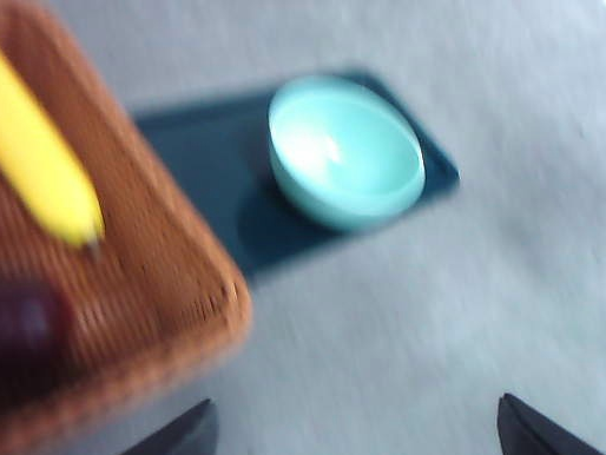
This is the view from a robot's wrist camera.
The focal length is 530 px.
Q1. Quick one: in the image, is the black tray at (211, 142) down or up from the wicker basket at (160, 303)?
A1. up

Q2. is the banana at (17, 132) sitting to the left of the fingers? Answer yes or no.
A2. yes

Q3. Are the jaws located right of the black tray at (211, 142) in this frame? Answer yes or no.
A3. yes

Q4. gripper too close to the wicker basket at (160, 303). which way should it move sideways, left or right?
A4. right

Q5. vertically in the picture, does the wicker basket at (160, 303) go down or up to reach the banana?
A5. up

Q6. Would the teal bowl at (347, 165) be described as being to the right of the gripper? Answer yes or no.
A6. no

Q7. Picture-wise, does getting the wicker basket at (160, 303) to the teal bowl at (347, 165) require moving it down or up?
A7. up

